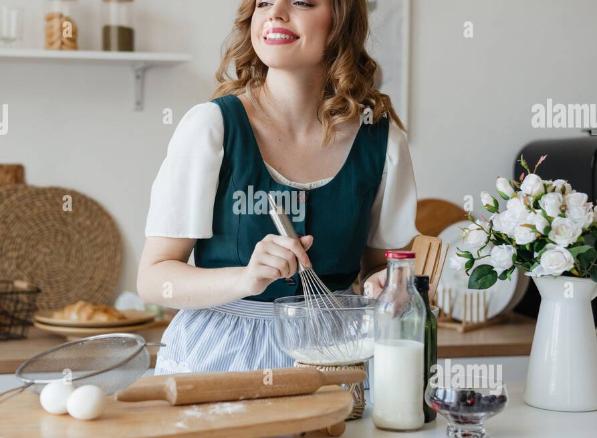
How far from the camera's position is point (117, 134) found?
2.62 metres

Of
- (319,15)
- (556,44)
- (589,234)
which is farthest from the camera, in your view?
(556,44)

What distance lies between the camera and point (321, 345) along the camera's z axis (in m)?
1.22

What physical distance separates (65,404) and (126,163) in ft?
5.44

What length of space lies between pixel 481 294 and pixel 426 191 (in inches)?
16.8

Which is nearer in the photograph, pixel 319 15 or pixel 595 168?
pixel 319 15

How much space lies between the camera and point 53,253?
2.61m

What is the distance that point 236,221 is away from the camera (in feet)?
5.04

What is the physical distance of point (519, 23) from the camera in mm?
2947

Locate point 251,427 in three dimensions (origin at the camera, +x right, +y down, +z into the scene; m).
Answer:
(-0.06, 0.25, 1.03)

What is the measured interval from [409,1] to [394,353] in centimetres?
186

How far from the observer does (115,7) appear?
97.9 inches

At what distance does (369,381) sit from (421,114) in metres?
1.34

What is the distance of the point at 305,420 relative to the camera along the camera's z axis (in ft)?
3.48

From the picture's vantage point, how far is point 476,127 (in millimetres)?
2926

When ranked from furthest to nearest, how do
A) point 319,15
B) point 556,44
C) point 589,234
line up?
point 556,44
point 319,15
point 589,234

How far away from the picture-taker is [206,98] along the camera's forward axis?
8.79 ft

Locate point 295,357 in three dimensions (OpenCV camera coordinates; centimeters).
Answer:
(0, 19, 123)

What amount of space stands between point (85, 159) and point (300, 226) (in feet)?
4.16

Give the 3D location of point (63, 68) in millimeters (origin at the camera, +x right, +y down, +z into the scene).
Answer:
(-692, -443, 2574)

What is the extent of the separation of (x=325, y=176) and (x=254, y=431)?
2.14 ft

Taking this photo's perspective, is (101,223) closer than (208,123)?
No

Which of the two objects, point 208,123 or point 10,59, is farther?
point 10,59
